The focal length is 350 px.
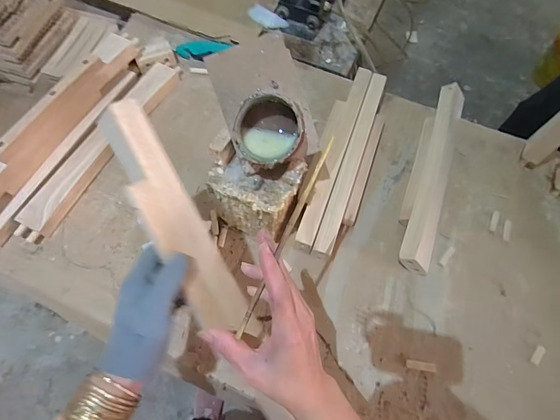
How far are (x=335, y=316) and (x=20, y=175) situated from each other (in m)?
0.540

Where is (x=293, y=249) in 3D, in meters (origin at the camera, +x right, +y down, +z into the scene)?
(0.022, 0.064, 0.557)

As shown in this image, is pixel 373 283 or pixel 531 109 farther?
pixel 531 109

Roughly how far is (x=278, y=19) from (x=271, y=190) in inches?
20.23

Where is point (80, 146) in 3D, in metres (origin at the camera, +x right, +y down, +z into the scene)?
(-0.342, -0.109, 0.593)

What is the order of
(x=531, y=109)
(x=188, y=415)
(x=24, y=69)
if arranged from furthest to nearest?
(x=24, y=69), (x=188, y=415), (x=531, y=109)

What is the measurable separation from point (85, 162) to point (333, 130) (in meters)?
0.432

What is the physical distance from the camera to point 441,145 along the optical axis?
23.96 inches

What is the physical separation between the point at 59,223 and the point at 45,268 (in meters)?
0.074

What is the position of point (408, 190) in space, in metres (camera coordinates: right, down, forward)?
(0.226, -0.034, 0.610)

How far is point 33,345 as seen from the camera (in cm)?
124.6

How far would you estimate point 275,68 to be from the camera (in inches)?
17.70

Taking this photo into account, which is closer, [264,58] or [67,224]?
[264,58]

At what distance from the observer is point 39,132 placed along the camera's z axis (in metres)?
0.553

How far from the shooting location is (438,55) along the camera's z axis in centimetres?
210.7

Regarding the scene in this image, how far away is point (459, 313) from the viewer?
533mm

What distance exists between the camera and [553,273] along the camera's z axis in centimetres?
57.2

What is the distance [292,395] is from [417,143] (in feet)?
1.730

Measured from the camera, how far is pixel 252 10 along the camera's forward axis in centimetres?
77.7

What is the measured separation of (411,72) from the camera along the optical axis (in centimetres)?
197.9

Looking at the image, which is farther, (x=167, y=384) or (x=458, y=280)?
(x=167, y=384)

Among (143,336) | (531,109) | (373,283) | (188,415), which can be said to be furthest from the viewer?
(188,415)

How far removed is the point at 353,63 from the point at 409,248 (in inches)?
17.51
